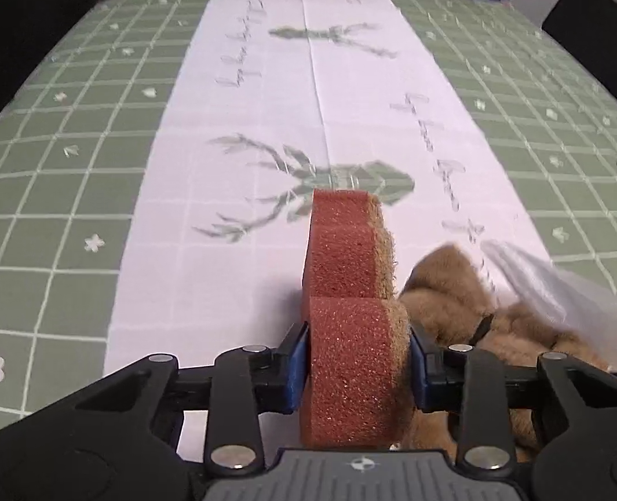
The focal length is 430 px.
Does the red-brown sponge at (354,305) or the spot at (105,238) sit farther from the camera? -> the spot at (105,238)
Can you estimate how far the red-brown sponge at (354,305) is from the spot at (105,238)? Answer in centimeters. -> 19.8 centimeters
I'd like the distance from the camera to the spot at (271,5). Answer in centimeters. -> 55.7 centimeters
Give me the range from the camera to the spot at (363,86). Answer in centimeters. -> 41.5 centimeters
